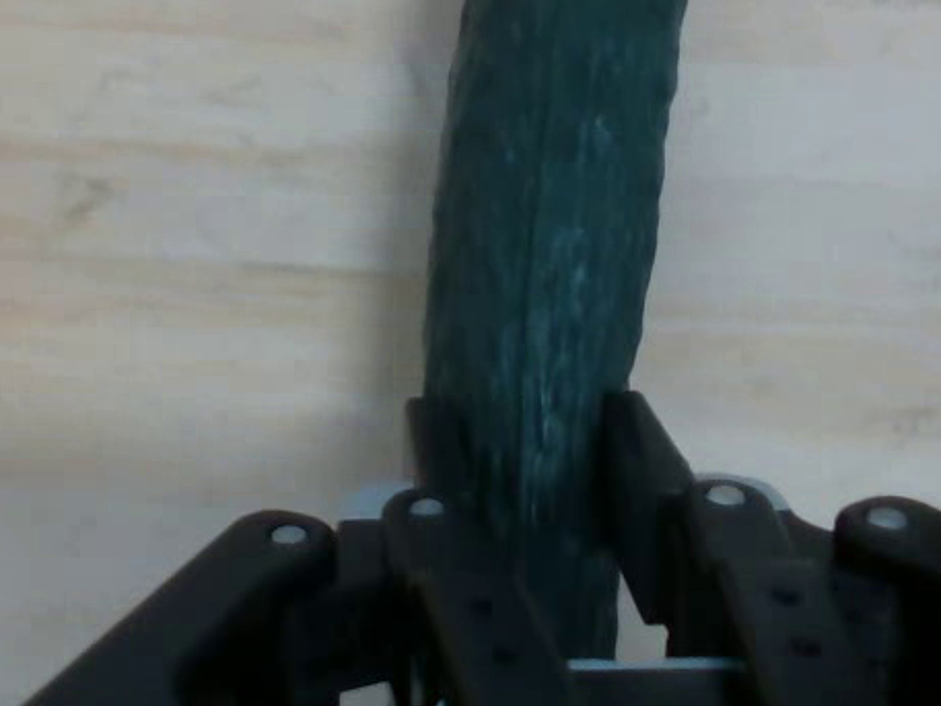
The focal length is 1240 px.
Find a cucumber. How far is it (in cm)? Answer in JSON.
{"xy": [563, 71], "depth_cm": 19.4}
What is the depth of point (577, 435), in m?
0.187
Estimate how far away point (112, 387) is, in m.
0.245
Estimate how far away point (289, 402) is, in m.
0.242
